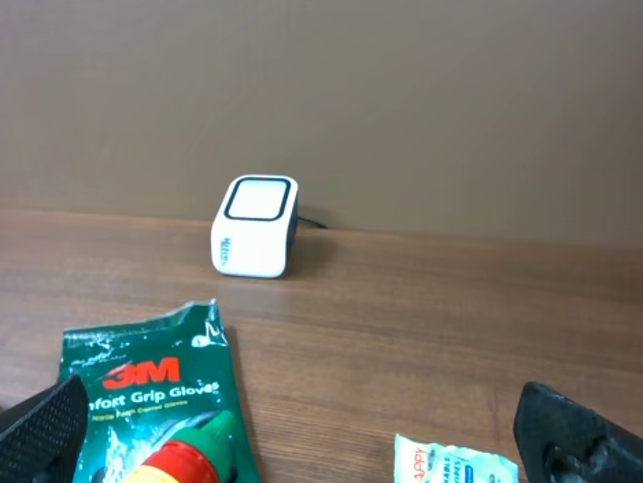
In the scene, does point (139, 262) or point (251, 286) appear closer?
point (251, 286)

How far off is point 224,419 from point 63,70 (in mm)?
567

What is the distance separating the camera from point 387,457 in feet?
0.985

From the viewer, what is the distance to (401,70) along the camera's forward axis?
0.538 metres

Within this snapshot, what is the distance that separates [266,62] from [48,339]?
0.402m

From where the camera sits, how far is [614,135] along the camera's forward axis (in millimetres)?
530

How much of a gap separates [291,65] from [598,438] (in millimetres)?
553

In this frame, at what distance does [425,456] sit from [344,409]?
9.0 centimetres

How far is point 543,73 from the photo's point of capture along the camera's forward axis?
51.4 centimetres

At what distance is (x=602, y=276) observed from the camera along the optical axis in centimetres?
51.9

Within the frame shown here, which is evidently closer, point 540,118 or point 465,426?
point 465,426

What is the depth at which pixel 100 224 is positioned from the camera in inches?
26.15

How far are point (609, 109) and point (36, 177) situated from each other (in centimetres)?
81.4

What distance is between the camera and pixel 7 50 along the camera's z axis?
0.611m

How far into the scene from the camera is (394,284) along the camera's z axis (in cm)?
50.3

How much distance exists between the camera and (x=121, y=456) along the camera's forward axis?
0.904 ft

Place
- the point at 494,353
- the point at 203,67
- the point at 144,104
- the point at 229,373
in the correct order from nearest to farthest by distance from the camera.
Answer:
the point at 229,373 < the point at 494,353 < the point at 203,67 < the point at 144,104

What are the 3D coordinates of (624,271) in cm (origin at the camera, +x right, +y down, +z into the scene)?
(35.4, 3.4, 53.2)

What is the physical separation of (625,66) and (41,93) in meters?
0.758

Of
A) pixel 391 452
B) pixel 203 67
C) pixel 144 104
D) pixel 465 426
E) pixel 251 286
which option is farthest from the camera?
pixel 144 104

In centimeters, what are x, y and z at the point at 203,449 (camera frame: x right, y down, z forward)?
(-6.7, 11.7, 24.7)

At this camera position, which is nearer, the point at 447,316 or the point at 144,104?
the point at 447,316

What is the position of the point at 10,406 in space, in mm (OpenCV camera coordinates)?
(-245, 130, 337)
